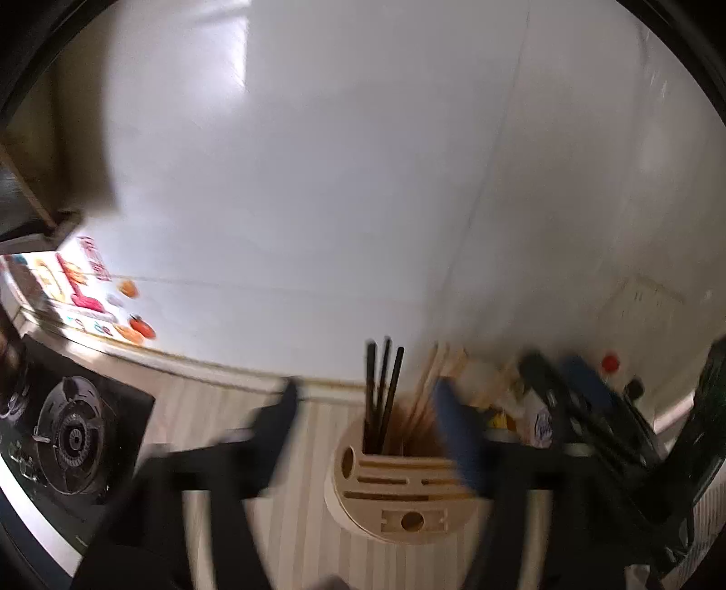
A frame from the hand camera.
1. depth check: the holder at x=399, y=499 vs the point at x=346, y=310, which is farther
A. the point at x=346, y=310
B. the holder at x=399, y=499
A. the point at x=346, y=310
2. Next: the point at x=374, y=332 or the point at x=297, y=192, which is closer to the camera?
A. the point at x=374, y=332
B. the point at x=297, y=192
B. the point at x=297, y=192
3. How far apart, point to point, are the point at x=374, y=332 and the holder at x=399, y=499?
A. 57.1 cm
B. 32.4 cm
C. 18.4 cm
C. 18.4 cm
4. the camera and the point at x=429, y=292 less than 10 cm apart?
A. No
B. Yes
A. No
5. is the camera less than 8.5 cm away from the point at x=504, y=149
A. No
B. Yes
A. No
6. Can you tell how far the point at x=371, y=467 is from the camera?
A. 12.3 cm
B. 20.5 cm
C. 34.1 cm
B. 20.5 cm
